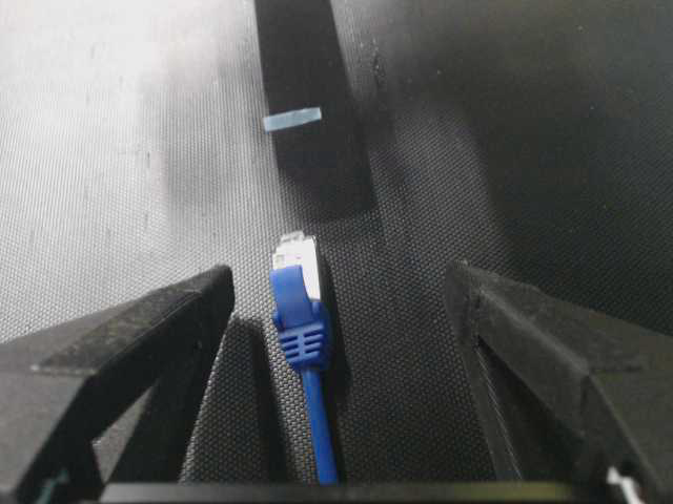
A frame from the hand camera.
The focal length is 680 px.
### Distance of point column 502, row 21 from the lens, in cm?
18.5

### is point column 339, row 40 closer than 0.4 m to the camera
yes

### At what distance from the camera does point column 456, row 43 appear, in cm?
18.4

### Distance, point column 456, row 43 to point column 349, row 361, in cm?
9.3

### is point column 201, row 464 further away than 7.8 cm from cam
yes

